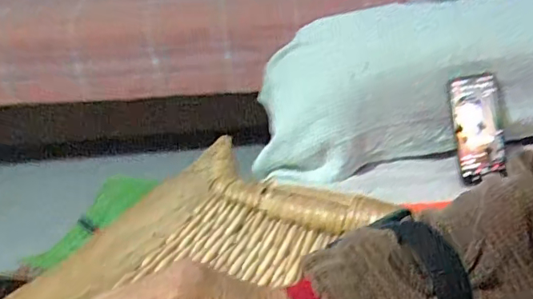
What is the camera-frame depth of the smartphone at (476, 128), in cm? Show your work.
Edge pixels: (464, 75), (479, 182)
Real size parallel to the image plane ≈ 16.1 cm
Apparent size = √((479 - 464)² + (182 - 75)²) = 108 px
Focal length ≈ 520 px
Depth = focal length × real size / apparent size = 520 × 16.1 / 108 = 77.5 cm
